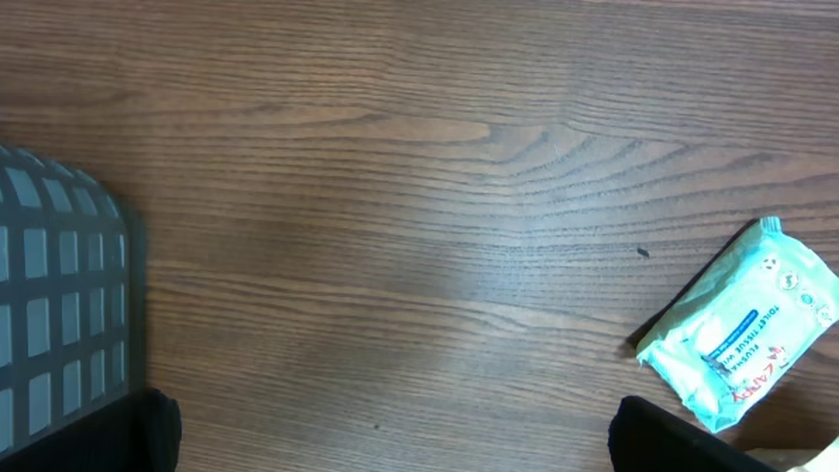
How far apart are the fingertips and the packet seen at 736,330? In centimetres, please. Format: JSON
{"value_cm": 28}
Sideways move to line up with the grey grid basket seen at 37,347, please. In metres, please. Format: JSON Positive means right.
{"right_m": -0.17}
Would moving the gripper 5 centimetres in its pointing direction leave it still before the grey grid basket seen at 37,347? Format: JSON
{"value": true}
